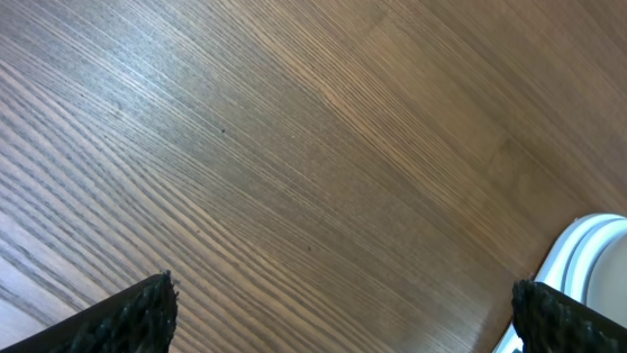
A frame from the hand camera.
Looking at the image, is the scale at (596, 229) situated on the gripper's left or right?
right

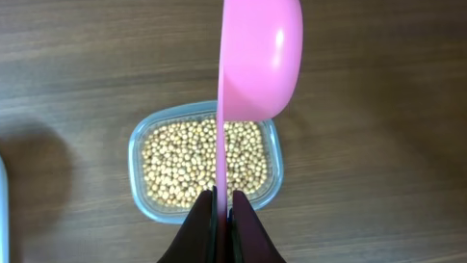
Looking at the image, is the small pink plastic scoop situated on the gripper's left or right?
right

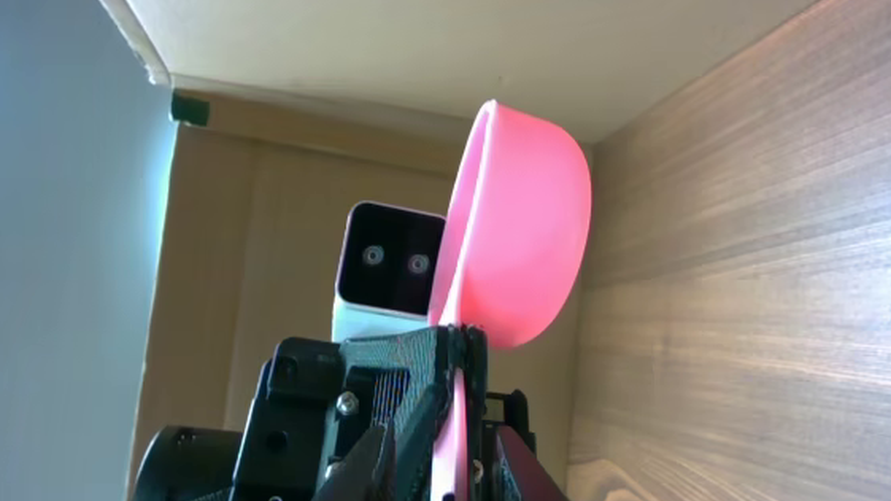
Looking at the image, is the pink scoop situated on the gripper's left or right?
right

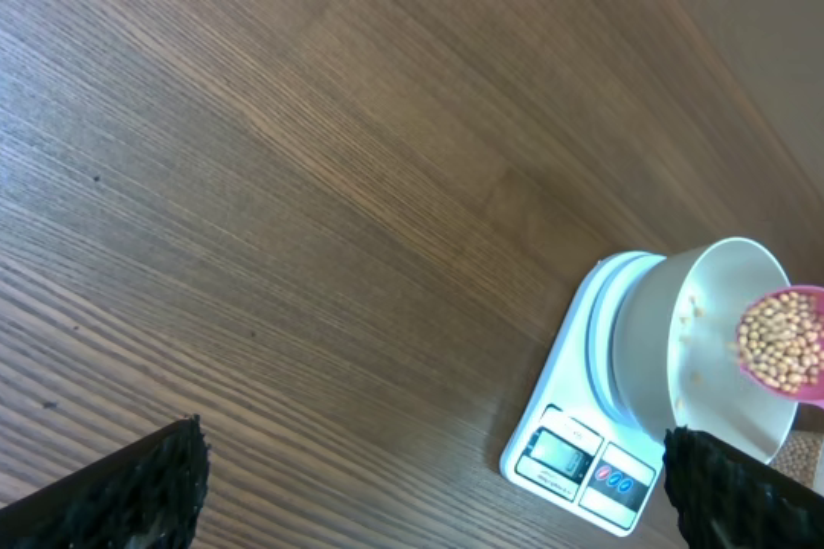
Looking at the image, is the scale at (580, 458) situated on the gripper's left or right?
right

